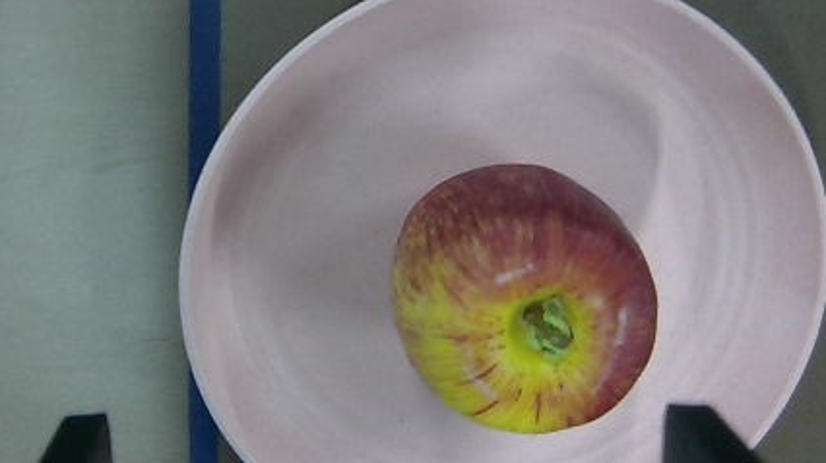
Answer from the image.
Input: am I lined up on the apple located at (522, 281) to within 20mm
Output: no
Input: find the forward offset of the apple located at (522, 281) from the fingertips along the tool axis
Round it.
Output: 7cm
